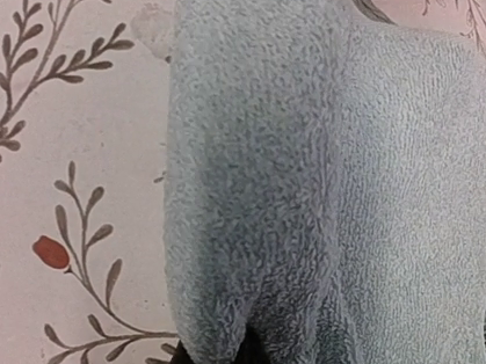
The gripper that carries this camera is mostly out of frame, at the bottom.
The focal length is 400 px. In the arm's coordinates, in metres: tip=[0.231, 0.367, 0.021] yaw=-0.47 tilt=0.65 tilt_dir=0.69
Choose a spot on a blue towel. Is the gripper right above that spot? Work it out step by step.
Blue towel: pixel (369, 189)
Spot straight below the gripper: (220, 349)
Offset right in the image ≈ 0.055 m
Offset up in the image ≈ 0.041 m
Image right, in the arm's axes = (cos(yaw), sin(yaw)) = (cos(-0.47), sin(-0.47)) = (0.892, -0.453)
Image up, in the arm's axes = (-sin(yaw), cos(yaw)) = (0.453, 0.892)
Move = offset right · image right + offset up · image up = 0.055 · (0.892, -0.453) + 0.041 · (0.453, 0.892) = (0.068, 0.012) m
Goal = tip + move = (0.231, 0.367) + (0.068, 0.012) = (0.299, 0.379) m
Distance to move = √(0.068² + 0.012²) = 0.069 m
Lined up (within 0.02 m)? 0.069 ≥ 0.02, so no
